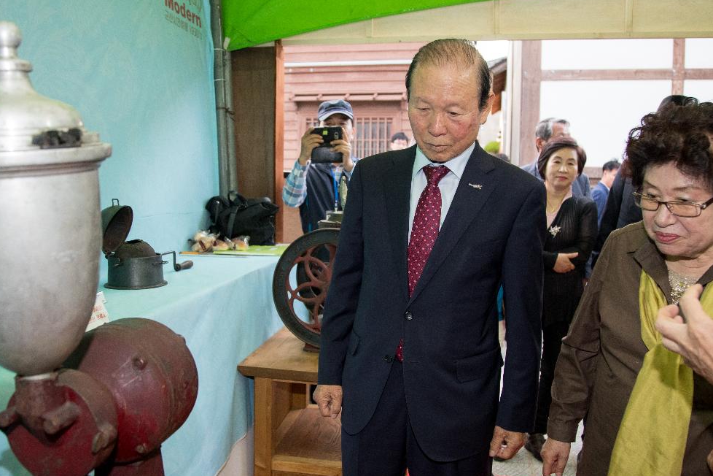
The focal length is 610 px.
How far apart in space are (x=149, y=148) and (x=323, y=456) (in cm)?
175

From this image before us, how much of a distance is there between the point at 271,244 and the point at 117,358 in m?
3.07

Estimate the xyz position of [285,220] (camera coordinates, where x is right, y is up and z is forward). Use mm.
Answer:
(-689, 165, 5826)

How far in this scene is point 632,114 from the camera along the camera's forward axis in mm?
7529

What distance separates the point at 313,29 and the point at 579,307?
3096 mm

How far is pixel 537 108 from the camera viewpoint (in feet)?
24.4

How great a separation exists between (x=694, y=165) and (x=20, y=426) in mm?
1413

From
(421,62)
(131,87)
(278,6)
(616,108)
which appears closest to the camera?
(421,62)

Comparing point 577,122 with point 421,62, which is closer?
point 421,62

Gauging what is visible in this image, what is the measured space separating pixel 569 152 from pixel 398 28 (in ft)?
5.32

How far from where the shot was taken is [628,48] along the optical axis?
7435 millimetres

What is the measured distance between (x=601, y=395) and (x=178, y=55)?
2.93 m

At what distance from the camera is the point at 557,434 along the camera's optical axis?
1661 millimetres

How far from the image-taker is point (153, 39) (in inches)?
125

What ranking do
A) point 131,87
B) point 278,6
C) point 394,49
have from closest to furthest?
point 131,87 → point 278,6 → point 394,49

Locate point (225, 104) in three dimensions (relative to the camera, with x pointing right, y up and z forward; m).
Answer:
(-0.89, 0.91, 4.10)

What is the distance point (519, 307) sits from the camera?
1.64 meters

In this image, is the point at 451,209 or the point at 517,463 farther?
the point at 517,463

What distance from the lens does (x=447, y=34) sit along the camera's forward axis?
423 centimetres

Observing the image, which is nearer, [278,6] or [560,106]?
[278,6]

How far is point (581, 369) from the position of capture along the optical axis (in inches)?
66.4

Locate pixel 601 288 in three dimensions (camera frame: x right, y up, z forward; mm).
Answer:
(650, -133, 1638)

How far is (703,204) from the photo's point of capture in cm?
140
